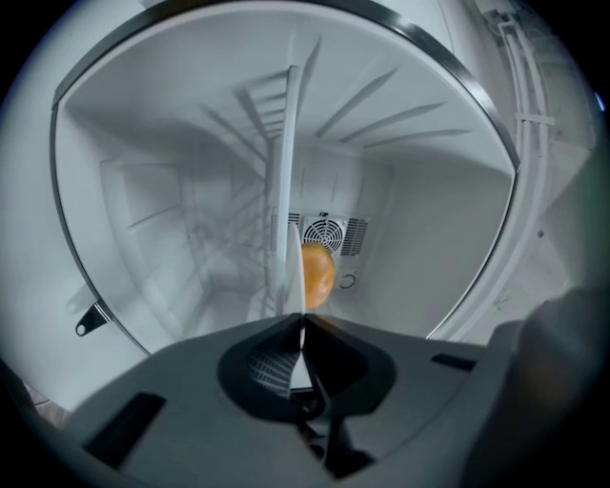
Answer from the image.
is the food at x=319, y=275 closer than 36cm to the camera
Yes.

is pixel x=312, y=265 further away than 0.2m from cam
No.

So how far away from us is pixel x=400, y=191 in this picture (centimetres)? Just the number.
24.2

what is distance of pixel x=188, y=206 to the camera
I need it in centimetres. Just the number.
20.4

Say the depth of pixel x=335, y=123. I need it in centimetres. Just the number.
12.9

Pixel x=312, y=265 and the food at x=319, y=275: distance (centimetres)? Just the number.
1.5

